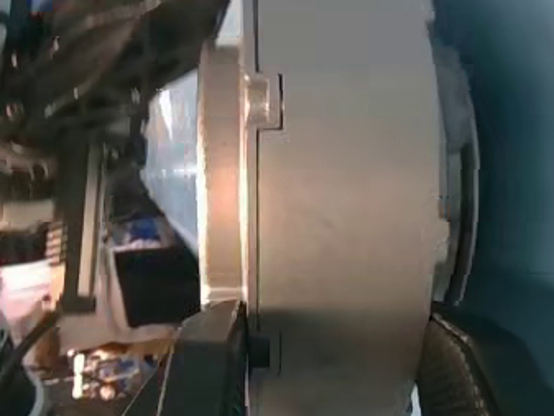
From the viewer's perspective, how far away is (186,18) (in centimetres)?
12.6

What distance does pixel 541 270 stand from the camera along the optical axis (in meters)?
0.112

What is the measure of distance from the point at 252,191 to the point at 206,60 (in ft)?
0.110

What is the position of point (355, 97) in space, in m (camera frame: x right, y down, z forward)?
(0.011, -0.015, 0.089)

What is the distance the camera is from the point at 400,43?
0.302 ft

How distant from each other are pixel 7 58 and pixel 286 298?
10.4 centimetres

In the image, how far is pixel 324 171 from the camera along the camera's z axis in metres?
0.087

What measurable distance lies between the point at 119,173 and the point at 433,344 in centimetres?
12.4

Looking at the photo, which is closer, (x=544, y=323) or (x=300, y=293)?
(x=300, y=293)

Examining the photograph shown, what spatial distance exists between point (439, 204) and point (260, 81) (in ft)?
0.096

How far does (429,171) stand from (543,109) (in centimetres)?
3.3

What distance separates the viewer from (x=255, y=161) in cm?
8.7

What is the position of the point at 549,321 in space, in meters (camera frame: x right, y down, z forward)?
(0.047, 0.020, 0.112)

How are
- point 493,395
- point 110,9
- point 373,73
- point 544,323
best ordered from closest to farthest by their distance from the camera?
point 493,395 → point 373,73 → point 544,323 → point 110,9

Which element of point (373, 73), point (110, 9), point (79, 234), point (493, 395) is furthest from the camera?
point (79, 234)

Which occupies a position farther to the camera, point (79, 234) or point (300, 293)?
point (79, 234)

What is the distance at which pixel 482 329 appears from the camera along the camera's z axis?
81mm

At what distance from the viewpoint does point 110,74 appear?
0.453 feet

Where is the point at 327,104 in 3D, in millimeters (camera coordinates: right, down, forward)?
(7, -14, 88)

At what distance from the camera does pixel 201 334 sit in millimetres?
83

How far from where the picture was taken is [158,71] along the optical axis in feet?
0.457

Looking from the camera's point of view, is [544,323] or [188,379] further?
[544,323]

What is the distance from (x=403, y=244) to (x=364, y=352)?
17 millimetres
